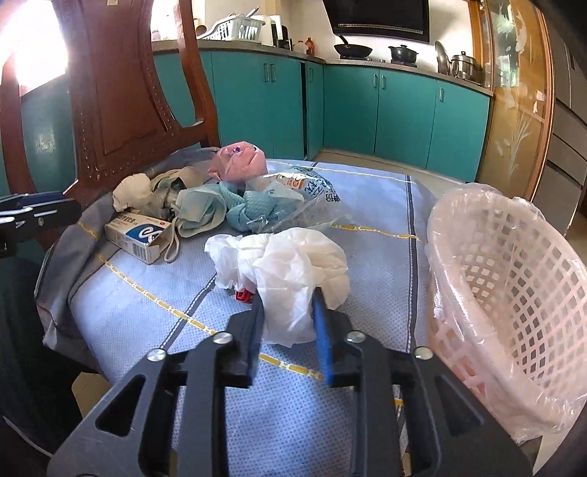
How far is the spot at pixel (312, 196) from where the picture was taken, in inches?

8.3

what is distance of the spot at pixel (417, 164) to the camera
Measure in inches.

55.7

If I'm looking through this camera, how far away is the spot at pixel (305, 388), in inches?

4.2

